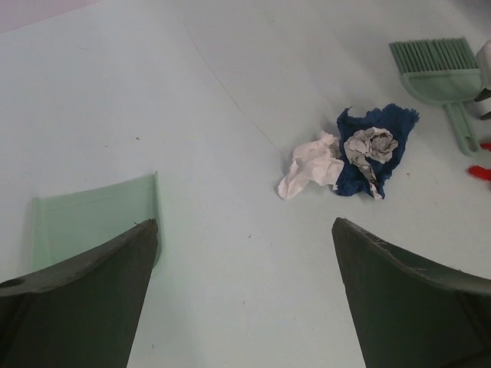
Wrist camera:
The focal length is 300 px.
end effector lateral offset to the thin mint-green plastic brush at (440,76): Right by 28.1 cm.
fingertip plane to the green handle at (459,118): 24.7 cm.
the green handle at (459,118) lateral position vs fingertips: Right by 29.1 cm.
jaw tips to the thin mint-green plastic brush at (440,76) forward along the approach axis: 31.3 cm.
